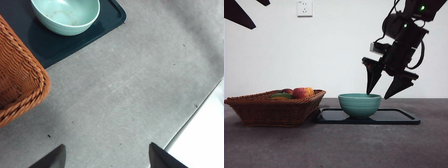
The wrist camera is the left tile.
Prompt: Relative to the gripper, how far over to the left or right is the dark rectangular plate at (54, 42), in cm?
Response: left 10.1

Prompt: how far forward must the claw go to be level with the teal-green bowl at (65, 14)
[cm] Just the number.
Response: 32.5

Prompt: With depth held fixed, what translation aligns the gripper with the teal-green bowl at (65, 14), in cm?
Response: left 8.6 and up 10.0

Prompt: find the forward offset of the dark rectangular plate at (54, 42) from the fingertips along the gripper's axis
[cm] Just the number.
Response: 27.3

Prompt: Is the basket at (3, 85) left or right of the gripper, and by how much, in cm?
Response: left 16.1

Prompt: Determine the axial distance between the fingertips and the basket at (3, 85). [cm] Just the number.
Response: 18.3

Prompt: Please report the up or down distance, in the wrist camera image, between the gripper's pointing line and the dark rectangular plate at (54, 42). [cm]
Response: up 4.9

